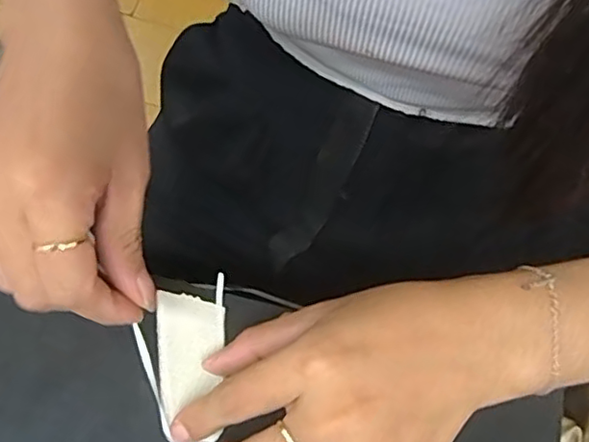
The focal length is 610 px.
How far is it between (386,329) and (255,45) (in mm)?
242

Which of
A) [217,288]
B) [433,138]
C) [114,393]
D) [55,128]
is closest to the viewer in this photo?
[55,128]

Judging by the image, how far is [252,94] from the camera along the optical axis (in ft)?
1.333

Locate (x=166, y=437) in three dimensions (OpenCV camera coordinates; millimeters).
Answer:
(-59, 99, 268)

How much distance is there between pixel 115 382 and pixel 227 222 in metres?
0.173

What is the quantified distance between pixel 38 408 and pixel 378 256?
226mm

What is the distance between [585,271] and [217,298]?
6.40 inches

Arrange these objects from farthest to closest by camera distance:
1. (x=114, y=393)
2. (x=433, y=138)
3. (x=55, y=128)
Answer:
1. (x=433, y=138)
2. (x=114, y=393)
3. (x=55, y=128)

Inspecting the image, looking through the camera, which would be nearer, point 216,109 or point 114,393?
point 114,393

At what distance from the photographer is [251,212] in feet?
1.362

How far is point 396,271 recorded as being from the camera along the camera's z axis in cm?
39.9

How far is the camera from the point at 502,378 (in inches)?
10.03

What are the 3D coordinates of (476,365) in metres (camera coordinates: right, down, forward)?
(0.072, 0.059, 0.252)

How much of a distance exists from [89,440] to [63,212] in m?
0.120

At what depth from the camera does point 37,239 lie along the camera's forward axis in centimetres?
20.4

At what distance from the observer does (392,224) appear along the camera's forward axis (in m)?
0.393

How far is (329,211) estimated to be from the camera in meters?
0.389

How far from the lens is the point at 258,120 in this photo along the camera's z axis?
40.3 cm

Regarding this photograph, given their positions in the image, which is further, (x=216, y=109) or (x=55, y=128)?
(x=216, y=109)

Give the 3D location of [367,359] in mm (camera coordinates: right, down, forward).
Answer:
(27, 53, 235)

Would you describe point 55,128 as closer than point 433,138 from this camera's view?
Yes

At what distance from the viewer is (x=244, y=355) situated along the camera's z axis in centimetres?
26.9

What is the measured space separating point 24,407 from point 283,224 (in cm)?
20.1
